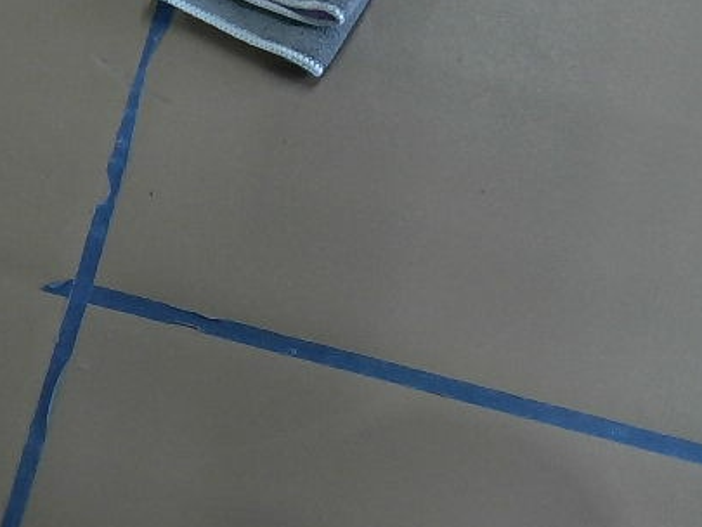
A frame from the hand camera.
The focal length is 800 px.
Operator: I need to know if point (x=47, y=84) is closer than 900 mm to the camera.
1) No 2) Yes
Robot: 2) Yes
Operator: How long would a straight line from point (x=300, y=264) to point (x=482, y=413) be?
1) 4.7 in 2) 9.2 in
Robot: 1) 4.7 in
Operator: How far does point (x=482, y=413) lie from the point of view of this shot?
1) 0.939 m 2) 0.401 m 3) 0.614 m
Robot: 2) 0.401 m
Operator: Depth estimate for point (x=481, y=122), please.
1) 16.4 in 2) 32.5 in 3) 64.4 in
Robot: 1) 16.4 in
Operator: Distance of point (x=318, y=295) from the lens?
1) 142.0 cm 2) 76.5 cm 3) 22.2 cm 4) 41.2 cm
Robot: 4) 41.2 cm
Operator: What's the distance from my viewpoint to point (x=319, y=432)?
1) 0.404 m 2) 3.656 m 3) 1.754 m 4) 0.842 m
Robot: 1) 0.404 m
